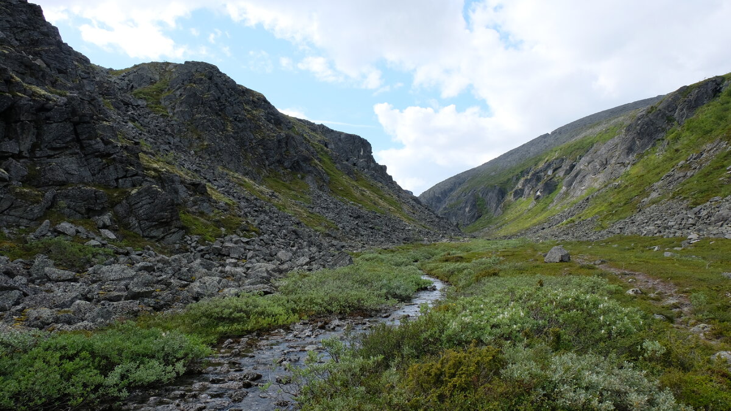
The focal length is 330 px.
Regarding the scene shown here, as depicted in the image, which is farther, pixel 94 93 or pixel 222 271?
pixel 94 93

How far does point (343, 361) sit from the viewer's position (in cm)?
1132

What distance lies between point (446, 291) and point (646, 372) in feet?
73.9

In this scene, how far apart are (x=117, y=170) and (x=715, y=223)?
263ft

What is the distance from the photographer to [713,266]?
96.8 ft

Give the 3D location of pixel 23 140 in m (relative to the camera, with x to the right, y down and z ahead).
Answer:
(-31.62, -5.97, 30.45)

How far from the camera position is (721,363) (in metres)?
10.8

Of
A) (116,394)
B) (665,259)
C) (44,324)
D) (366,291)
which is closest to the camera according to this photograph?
(116,394)

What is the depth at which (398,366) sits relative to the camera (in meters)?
11.5

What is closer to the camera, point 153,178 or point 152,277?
point 152,277

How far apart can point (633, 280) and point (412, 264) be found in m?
30.5

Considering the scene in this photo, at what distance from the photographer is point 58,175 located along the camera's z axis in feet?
102

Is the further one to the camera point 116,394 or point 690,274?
point 690,274

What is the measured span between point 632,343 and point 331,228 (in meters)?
68.0

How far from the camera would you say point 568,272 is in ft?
108

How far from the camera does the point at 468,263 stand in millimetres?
48844

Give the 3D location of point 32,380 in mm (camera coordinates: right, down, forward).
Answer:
(-9545, 5030, 9445)

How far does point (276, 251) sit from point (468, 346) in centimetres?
3476

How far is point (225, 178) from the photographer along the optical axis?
71375mm

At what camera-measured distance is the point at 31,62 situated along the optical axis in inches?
1735

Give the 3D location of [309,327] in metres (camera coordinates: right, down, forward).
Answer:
(-3.46, 7.52, 20.22)

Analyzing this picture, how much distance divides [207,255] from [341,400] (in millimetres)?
29506

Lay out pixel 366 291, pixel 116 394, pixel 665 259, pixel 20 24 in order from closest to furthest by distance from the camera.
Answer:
1. pixel 116 394
2. pixel 366 291
3. pixel 665 259
4. pixel 20 24
